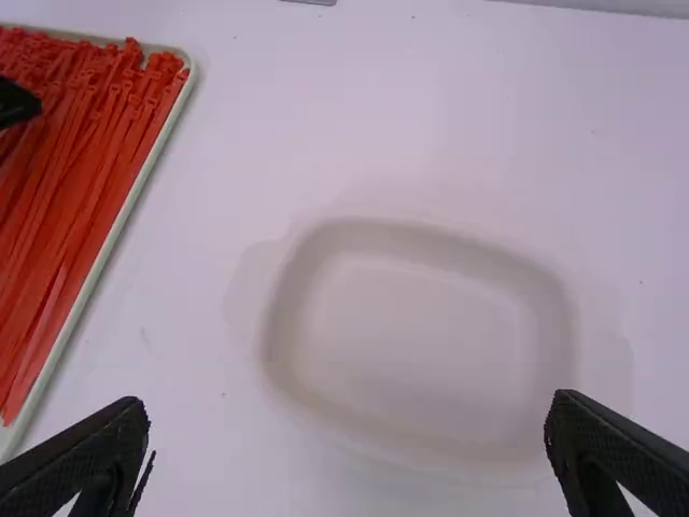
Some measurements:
Along the line the hand is pointing, how far ahead of the fingertips does the white dish at (420, 322) lie? ~7 in.
How far do I shift left or right to line up with the white dish at (420, 322)? 2 in right.
